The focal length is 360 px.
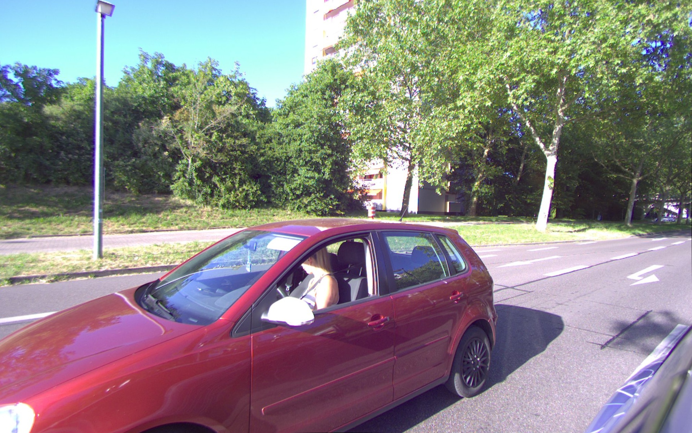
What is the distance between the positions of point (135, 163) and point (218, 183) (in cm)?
447

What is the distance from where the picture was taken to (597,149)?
39.6 meters

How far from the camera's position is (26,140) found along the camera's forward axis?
1696 cm

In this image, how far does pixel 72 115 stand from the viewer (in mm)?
20233

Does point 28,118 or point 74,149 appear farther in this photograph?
point 74,149

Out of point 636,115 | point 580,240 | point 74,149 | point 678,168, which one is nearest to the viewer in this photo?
point 74,149

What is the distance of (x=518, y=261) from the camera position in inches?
455

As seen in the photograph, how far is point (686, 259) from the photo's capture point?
1226 centimetres

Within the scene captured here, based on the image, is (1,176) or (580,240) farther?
(580,240)

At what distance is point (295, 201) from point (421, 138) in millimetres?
8403

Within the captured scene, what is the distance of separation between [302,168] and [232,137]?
14.9ft

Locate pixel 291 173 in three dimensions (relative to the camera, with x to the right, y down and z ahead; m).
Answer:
(-3.13, -2.36, 22.38)

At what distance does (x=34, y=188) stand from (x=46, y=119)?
11.0 ft

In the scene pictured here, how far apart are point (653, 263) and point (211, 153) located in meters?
19.7

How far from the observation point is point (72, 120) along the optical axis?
67.1 feet

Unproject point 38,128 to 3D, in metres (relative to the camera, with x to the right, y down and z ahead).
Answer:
(-14.67, -3.90, 17.33)

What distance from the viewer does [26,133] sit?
56.5 ft

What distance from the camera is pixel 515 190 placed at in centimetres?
4065

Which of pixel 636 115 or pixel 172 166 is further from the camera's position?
pixel 636 115

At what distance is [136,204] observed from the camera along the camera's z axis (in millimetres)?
17385

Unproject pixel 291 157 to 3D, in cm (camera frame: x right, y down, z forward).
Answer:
(-316, -335, 2266)

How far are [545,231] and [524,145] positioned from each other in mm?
24447

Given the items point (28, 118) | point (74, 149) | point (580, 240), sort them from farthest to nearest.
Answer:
point (580, 240), point (74, 149), point (28, 118)
